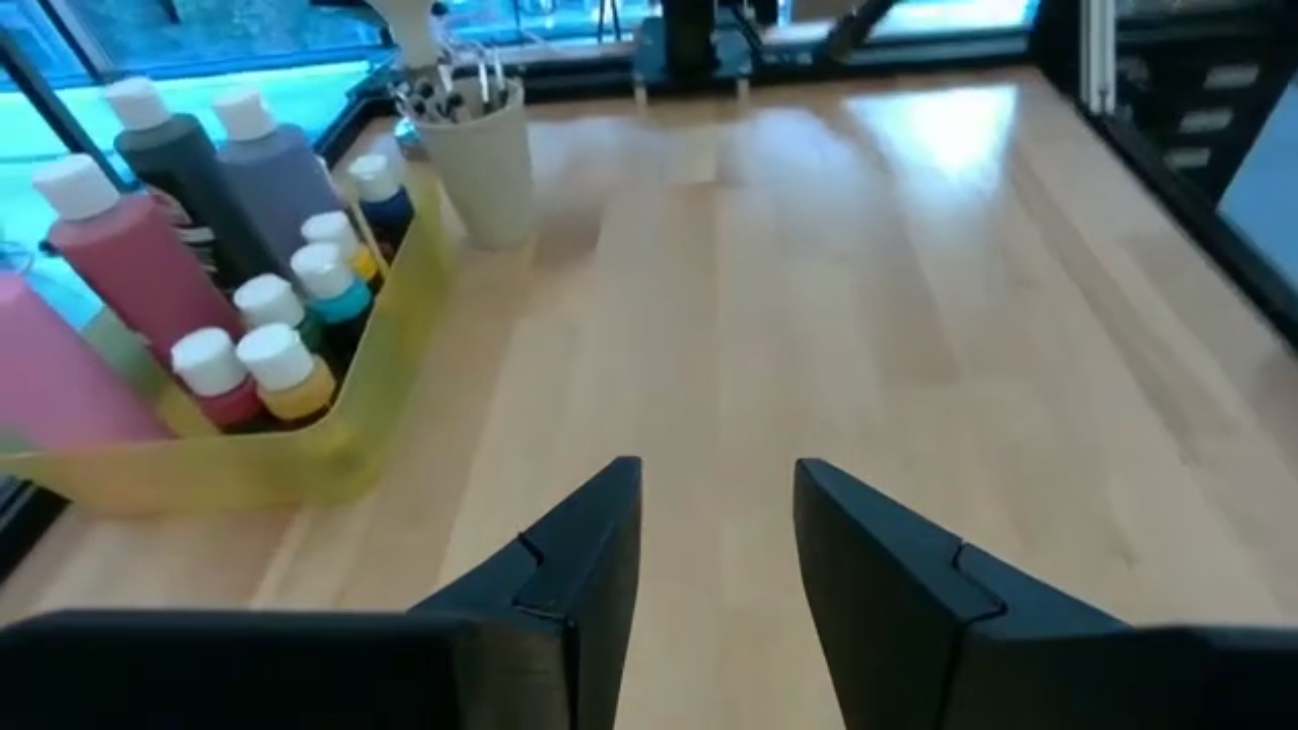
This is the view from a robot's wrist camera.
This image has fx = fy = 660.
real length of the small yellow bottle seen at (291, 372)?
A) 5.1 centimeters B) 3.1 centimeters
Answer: A
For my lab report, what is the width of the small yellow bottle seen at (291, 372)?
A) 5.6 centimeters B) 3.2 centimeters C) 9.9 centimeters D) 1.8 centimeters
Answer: B
